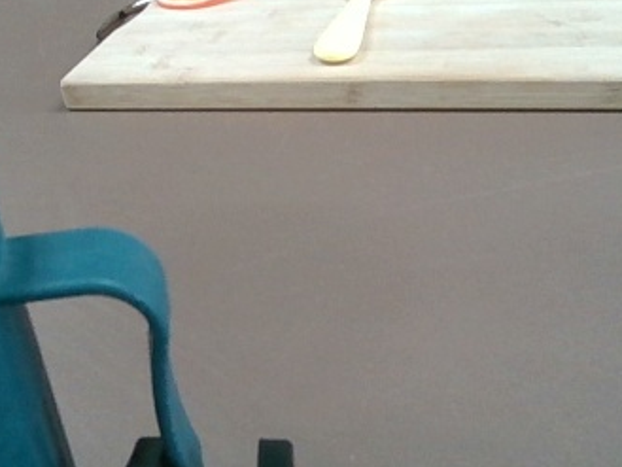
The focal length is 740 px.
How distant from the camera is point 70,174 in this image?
326 mm

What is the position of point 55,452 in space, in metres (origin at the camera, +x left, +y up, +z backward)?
(0.049, -0.042, -0.138)

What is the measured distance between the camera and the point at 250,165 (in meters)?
0.322

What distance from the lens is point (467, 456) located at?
18.8cm

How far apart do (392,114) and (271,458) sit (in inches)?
9.14

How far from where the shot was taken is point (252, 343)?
22.7 cm

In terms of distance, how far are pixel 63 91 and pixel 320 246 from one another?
19.4cm

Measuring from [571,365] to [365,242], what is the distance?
8.5 cm

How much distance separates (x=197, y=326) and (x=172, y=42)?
0.230 metres

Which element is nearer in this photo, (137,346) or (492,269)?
(137,346)

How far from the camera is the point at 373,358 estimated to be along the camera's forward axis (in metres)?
0.220

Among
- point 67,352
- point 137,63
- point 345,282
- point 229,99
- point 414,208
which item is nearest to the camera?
point 67,352

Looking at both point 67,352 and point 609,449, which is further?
point 67,352

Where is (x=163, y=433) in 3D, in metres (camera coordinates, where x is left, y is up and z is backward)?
(0.029, -0.040, -0.144)

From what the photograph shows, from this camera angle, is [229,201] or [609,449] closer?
[609,449]

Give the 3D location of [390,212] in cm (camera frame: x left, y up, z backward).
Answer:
(-3.0, 0.8, -28.4)

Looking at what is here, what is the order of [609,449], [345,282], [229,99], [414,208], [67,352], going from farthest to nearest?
[229,99], [414,208], [345,282], [67,352], [609,449]

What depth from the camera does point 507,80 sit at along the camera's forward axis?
13.50 inches

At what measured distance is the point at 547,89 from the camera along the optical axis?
0.342m

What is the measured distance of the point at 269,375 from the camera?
215mm

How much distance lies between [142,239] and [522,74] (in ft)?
0.622

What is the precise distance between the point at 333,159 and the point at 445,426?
15.3 cm

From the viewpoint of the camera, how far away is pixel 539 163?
1.010 ft
